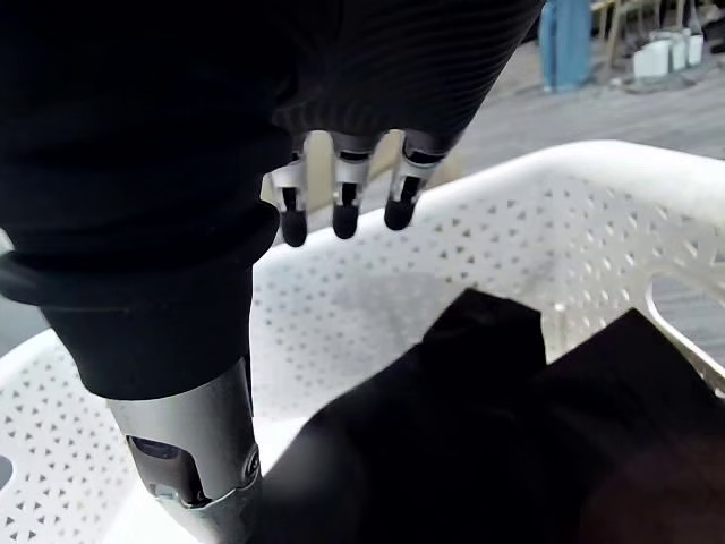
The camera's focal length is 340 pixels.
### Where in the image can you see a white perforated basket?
x=509, y=239

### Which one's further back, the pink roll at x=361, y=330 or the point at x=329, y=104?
Not in frame.

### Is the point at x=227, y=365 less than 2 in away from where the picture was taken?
No.

